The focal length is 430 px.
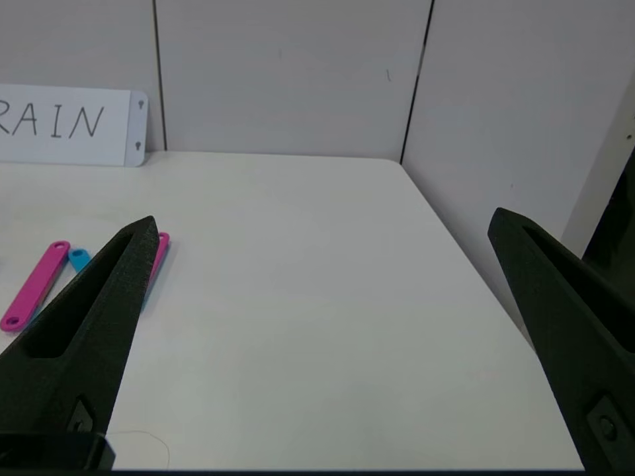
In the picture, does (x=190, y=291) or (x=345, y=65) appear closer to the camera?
(x=190, y=291)

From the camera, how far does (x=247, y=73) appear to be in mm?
645

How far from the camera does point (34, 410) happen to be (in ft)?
0.209

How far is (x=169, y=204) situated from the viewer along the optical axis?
536mm

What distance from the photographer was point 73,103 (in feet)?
2.022

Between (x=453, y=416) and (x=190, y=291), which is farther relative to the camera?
(x=190, y=291)

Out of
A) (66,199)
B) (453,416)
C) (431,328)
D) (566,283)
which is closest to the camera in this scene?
(566,283)

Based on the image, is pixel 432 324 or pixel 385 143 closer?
pixel 432 324

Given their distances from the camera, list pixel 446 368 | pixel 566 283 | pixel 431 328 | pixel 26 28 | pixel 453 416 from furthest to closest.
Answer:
pixel 26 28
pixel 431 328
pixel 446 368
pixel 453 416
pixel 566 283

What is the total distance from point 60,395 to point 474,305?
0.394 meters

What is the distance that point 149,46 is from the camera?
60.9 centimetres

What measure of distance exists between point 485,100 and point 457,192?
11.7cm

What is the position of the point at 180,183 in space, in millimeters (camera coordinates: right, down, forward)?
(-191, -76, 592)

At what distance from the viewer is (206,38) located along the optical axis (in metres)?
0.614

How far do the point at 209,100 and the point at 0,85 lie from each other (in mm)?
303

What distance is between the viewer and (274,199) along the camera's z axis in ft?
1.881

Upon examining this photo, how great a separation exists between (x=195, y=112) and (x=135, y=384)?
0.479 metres

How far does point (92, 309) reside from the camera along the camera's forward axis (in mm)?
85

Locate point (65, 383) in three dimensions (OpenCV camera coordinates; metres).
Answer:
(-0.043, 0.025, 0.071)

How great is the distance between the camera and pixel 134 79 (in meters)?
0.629

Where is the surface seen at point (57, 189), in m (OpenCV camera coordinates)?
(-0.341, -0.064, 0.543)

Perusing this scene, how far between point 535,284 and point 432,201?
0.545m

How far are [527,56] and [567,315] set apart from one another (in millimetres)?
418
